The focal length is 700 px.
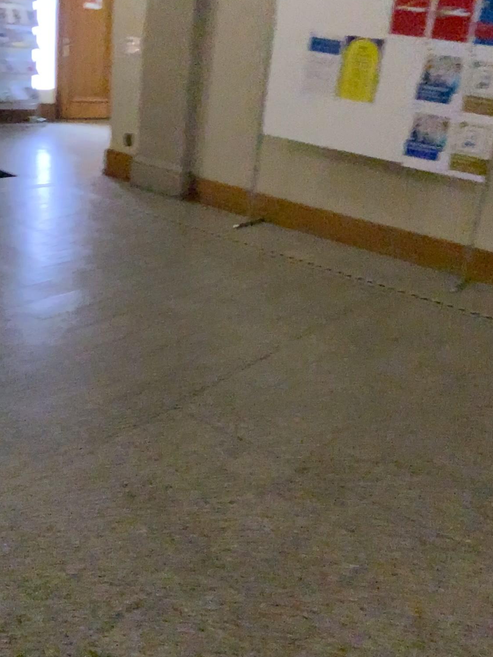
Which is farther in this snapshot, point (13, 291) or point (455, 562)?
point (13, 291)

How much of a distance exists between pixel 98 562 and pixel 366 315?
2.55m

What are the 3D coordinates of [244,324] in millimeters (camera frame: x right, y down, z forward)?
(-10, -21, 3775)

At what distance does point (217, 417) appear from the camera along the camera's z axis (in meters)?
2.83

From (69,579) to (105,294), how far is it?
2.23 m

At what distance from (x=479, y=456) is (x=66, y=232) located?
11.0 feet

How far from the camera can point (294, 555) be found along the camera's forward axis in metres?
2.10

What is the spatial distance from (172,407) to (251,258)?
90.0 inches

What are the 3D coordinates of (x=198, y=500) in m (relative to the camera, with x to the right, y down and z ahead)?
(-0.16, 0.56, 2.31)

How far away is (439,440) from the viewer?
9.38 feet

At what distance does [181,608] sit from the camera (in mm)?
1863

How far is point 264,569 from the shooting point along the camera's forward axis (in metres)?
2.03

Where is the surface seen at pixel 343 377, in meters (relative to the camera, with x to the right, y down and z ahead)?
(0.46, 0.23, 3.30)

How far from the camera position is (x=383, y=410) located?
3044 mm

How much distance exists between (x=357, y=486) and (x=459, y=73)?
317cm

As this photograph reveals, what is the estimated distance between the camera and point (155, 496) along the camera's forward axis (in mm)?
2303

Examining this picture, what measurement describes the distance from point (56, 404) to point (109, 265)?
5.94 ft

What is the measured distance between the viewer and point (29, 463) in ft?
7.86

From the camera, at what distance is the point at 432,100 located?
4597mm
